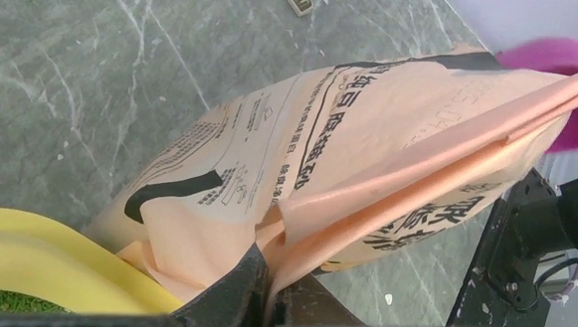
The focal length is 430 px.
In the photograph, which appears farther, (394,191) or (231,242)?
(231,242)

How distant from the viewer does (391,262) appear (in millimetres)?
417

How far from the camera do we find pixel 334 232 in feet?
0.374

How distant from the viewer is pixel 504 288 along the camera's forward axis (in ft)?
1.542

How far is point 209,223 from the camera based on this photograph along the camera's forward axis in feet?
0.629

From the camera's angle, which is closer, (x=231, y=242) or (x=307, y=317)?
(x=307, y=317)

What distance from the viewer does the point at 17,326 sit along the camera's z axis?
0.033 metres

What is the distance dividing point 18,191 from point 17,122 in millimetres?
50

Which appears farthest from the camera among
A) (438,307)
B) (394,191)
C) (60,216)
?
(438,307)

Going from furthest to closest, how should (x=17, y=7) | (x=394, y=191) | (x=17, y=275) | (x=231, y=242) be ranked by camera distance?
(x=17, y=7)
(x=231, y=242)
(x=17, y=275)
(x=394, y=191)

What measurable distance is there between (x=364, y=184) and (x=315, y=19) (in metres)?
0.407

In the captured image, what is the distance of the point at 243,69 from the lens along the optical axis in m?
0.413

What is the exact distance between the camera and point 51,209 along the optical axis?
0.967ft

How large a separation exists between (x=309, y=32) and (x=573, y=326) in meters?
0.483

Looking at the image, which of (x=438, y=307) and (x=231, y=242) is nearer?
(x=231, y=242)

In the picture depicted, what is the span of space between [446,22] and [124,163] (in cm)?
48.6

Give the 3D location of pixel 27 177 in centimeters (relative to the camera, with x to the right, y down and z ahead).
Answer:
(-17.9, 1.0, 29.5)

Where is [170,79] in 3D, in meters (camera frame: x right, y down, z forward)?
(-0.101, -0.071, 0.374)

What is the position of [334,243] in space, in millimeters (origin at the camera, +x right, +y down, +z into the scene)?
(12, 21, 112)

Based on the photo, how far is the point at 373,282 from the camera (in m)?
0.399

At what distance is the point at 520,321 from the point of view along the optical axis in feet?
1.545

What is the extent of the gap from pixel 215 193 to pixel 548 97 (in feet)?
0.457

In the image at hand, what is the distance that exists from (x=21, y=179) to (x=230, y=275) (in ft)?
0.831
